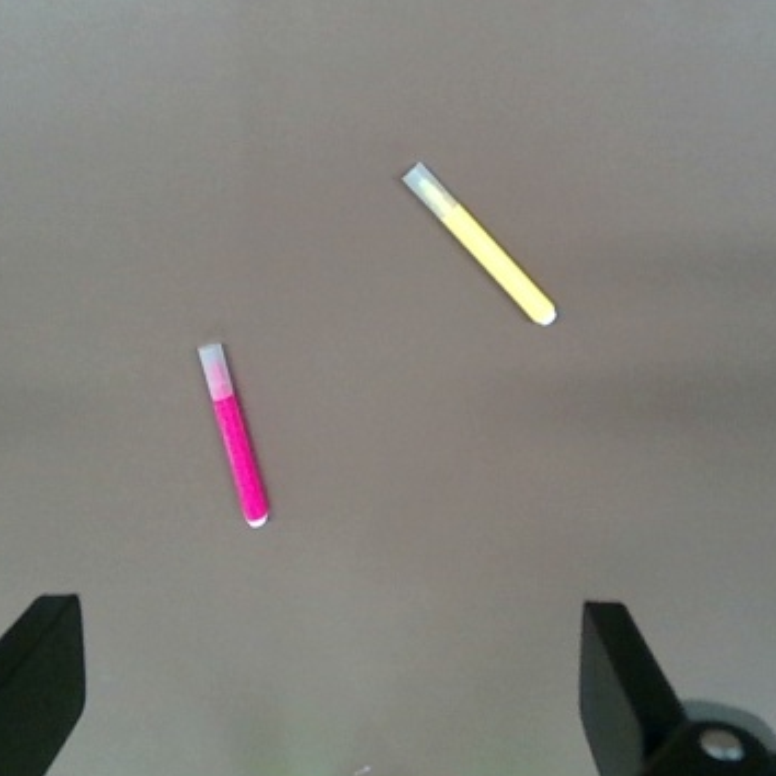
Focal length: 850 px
> Work out how far left or right the yellow pen near x=426, y=187 is from the claw.
Right: 3.3 centimeters.
> Work out how far left or right the magenta pen near x=211, y=354 is from the claw.
Left: 10.6 centimeters.
> How much further along its pointing direction must the tool tip go to reach the level of the yellow pen near x=426, y=187?
37.3 centimeters.
> Along the gripper's pointing direction, how far is the fingertip plane from the magenta pen near x=211, y=354?
39.6 centimeters.
